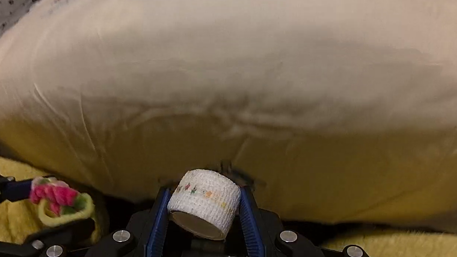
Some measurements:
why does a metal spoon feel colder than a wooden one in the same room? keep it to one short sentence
metal conducts heat away from your hand faster than wood does.
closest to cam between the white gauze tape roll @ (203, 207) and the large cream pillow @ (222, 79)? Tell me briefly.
The white gauze tape roll is closer.
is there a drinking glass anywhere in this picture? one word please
no
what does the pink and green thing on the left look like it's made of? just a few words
yarn or soft fabric
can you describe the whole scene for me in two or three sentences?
a black gripper with blue pads is holding a small white roll with a colorful pattern on it. behind it, a big puffy cream-colored cushion or pillow fills most of the view, with yellow fabric near the bottom. a pink, green and yellow yarn-like item sits off to the left.
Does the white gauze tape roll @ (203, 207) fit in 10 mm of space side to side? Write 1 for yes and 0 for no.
0
